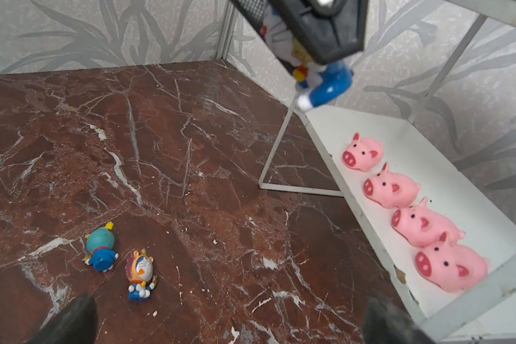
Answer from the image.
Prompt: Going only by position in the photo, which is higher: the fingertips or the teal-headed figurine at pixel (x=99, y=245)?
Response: the teal-headed figurine at pixel (x=99, y=245)

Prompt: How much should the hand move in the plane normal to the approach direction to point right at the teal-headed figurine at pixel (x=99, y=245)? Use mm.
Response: left by 139 mm / down by 159 mm

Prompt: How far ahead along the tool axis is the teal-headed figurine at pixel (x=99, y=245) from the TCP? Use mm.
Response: 184 mm

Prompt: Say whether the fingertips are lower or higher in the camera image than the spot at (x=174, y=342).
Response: higher

